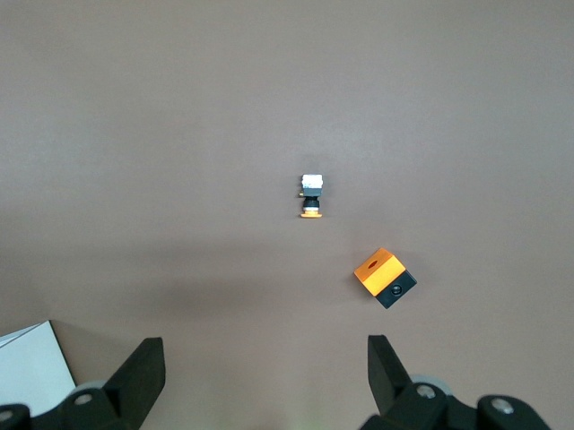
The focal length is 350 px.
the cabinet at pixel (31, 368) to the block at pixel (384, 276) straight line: 61 cm
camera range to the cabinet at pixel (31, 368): 58 cm
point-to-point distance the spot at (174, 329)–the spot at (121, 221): 23 cm
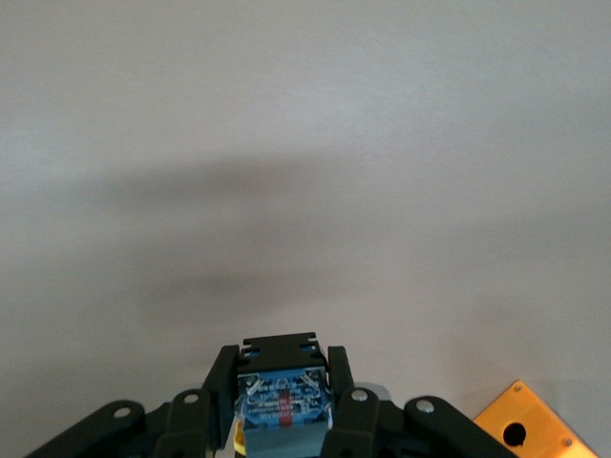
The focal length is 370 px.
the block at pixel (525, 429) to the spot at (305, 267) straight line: 23 cm
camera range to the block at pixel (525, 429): 31 cm
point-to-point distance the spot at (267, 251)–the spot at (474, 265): 18 cm
